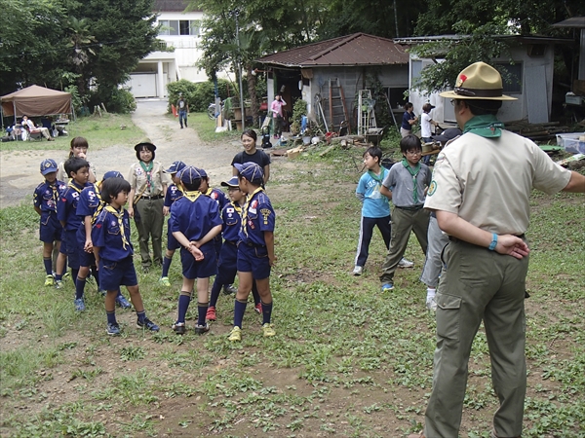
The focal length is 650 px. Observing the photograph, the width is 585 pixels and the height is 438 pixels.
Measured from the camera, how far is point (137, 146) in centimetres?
829

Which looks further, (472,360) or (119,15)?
(119,15)

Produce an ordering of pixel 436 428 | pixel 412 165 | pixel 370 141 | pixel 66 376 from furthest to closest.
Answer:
pixel 370 141 → pixel 412 165 → pixel 66 376 → pixel 436 428

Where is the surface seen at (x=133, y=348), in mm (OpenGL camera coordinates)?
(-1468, -1199, -5980)

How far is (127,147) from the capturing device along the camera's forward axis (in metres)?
24.8

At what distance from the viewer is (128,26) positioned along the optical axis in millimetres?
39125

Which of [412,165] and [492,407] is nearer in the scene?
[492,407]

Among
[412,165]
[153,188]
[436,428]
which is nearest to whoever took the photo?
[436,428]

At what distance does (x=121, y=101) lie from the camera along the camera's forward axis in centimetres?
4153

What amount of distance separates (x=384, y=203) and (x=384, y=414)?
3.55 meters

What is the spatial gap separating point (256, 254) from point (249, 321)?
99cm

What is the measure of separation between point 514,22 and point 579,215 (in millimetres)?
11164

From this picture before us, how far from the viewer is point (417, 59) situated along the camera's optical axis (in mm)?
20484

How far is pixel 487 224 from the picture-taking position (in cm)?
351

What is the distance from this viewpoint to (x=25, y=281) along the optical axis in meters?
8.39

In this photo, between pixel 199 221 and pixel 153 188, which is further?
pixel 153 188

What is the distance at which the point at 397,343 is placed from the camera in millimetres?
5785

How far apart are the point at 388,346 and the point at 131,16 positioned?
125 feet

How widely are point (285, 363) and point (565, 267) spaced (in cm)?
408

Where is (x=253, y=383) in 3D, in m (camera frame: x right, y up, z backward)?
(-0.31, -1.30, -5.10)

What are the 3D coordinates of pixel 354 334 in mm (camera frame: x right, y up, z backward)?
(581, -1084, -6090)

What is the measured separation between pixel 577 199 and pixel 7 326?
30.9ft

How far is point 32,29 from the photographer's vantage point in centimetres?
3497
